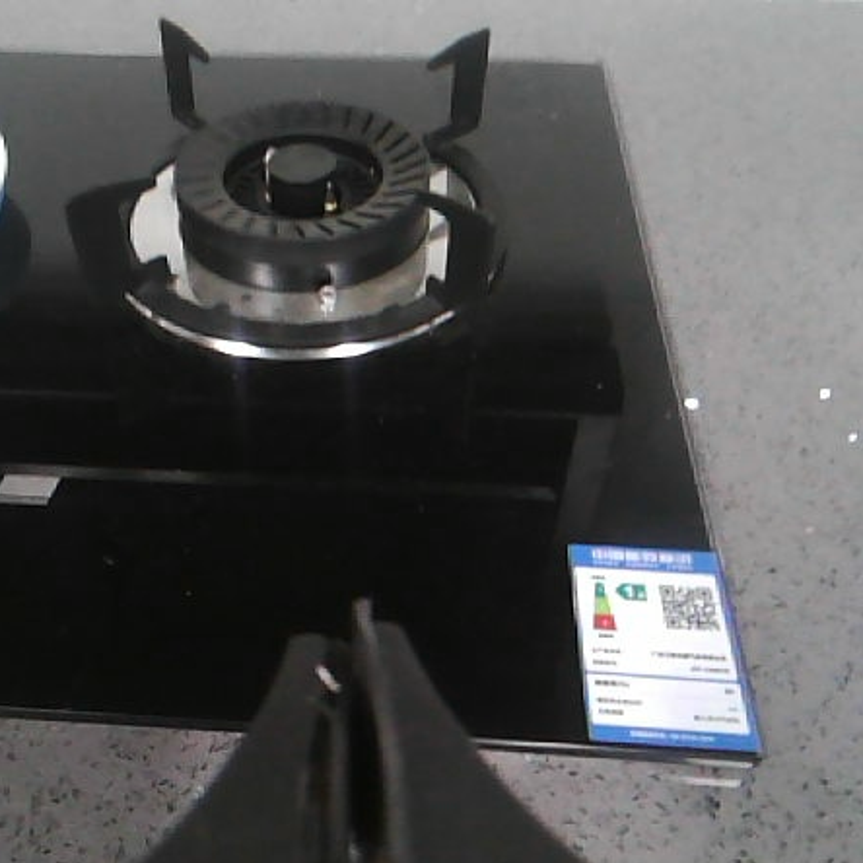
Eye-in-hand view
How wide is the energy label near 655,642, for grasping purposes?
=> 4.6 cm.
Where along the depth axis is the energy label near 655,642, counting from the camera?
=> 28.1 cm.
